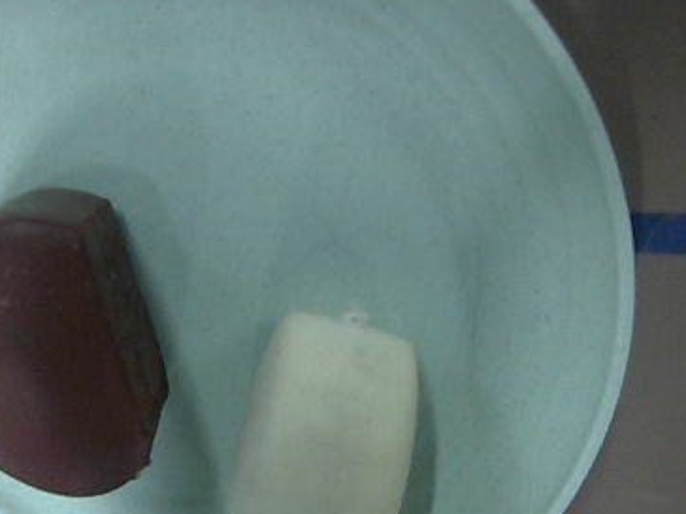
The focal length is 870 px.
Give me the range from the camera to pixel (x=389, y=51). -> That's 18.7 centimeters.
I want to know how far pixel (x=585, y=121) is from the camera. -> Its depth is about 17.1 centimeters.
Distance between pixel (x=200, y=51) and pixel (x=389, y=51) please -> They're about 4.1 centimeters apart.
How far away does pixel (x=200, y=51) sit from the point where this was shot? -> Pixel (x=200, y=51) sits about 19.0 centimeters away.
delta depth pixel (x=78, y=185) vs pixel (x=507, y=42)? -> Approximately 2.6 centimeters.
